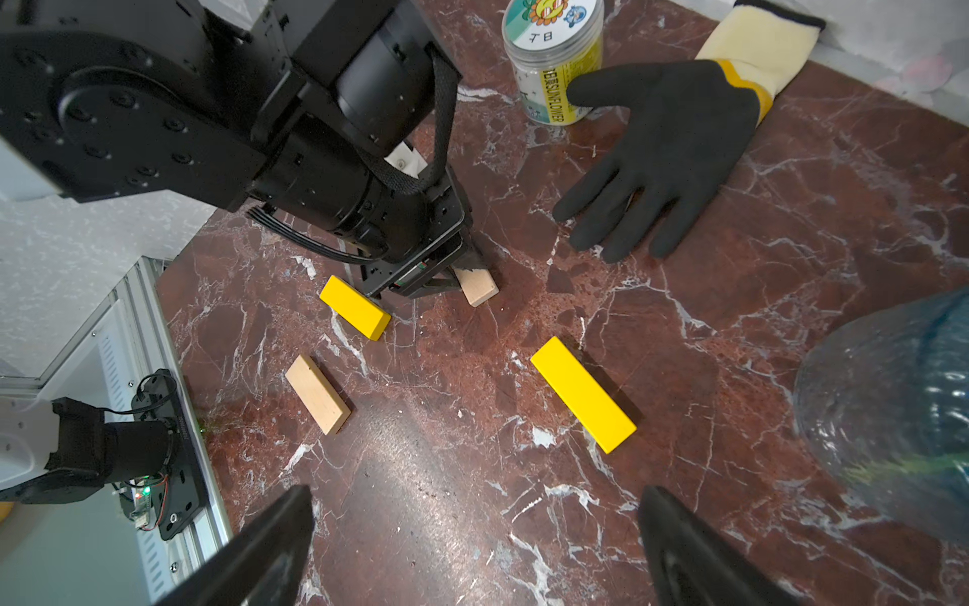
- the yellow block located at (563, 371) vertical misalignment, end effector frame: 8.5 cm down
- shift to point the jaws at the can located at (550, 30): 6.0 cm to the right, 15.1 cm up
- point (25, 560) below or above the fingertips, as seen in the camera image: below
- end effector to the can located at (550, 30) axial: 28.2 cm
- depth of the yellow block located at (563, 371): 28.3 cm
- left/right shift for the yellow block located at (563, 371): 7.2 cm to the right
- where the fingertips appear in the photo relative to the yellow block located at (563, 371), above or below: below
